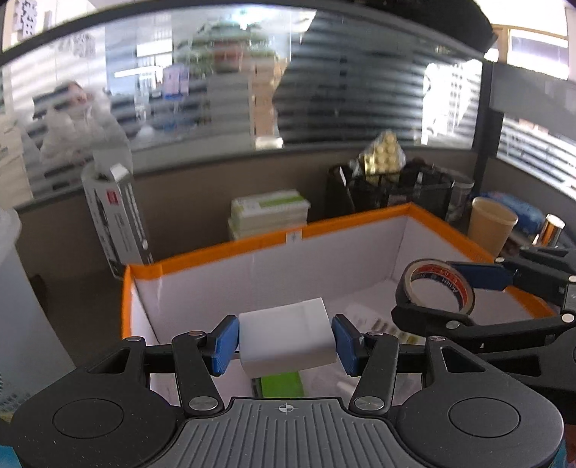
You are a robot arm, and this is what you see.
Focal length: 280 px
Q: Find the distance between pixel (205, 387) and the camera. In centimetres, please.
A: Close to 6.4 cm.
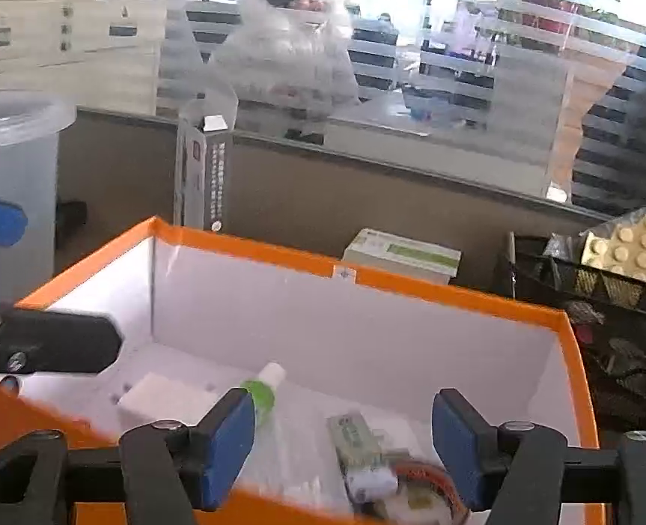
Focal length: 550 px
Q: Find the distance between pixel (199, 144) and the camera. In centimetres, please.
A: Close to 45.6 cm.
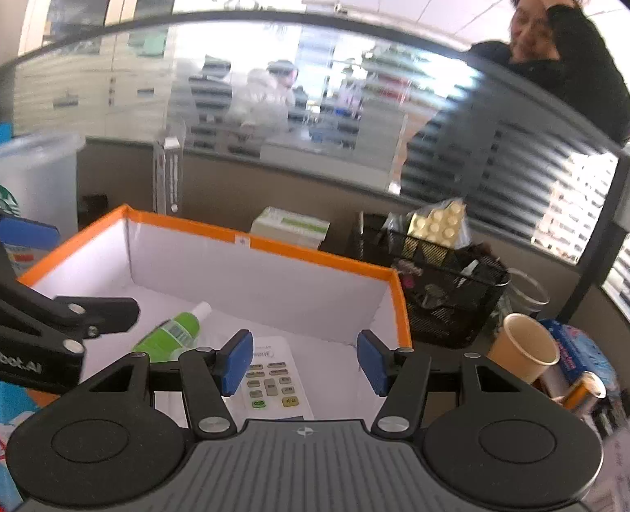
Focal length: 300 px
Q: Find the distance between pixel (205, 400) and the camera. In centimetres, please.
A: Close to 6.5 cm.
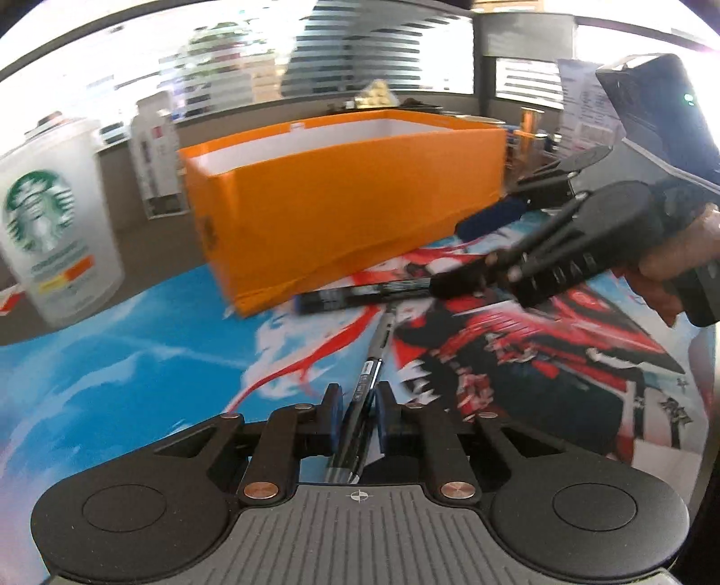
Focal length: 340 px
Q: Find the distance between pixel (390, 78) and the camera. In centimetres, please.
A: Close to 53.1 cm.
